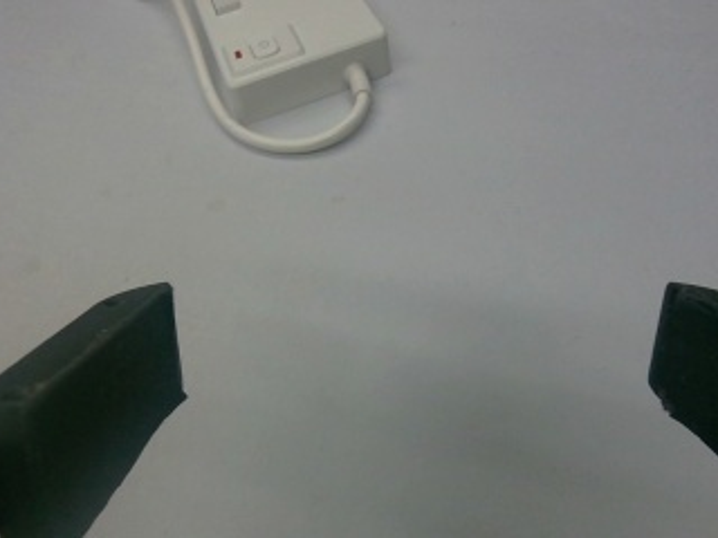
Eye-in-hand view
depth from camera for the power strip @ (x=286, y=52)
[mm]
It's 244 millimeters away.
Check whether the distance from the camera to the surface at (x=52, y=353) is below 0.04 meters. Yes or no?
no
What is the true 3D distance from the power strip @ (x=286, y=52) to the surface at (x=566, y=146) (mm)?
Around 144 millimeters, point to point.
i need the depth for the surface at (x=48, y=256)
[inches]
9 inches from the camera.
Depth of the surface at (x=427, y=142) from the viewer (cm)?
The surface at (x=427, y=142) sits about 24 centimeters away.
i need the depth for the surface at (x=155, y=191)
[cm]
Estimated at 24 centimeters.
